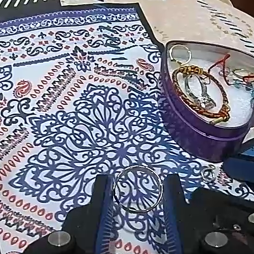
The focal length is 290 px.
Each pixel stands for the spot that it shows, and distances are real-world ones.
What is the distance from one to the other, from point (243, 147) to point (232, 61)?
7.7 centimetres

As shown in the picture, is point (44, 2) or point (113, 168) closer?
point (113, 168)

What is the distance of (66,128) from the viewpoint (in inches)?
7.88

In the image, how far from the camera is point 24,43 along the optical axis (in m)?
0.24

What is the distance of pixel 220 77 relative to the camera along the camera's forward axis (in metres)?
0.23

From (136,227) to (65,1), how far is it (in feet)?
0.73

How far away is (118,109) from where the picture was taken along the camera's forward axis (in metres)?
0.22

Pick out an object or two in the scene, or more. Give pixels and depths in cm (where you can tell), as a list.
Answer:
- patchwork bedspread (53, 99): 21.6 cm
- small silver ring (206, 174)
- thin silver bangle (137, 189)
- purple heart-shaped tin (188, 124): 18.7 cm

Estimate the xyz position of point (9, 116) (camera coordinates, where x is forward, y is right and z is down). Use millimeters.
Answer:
(201, -85, -7)

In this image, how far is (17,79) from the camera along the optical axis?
0.724 ft

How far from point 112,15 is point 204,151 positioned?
6.63 inches

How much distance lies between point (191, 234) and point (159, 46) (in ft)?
0.70

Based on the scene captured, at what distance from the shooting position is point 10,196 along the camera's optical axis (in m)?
0.16

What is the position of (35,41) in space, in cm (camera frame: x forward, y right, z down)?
(24.3, -8.2, -7.6)

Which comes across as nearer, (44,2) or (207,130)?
(207,130)

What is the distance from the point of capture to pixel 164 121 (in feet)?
0.70

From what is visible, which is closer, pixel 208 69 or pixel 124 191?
pixel 124 191

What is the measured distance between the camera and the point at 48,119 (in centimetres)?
20.4
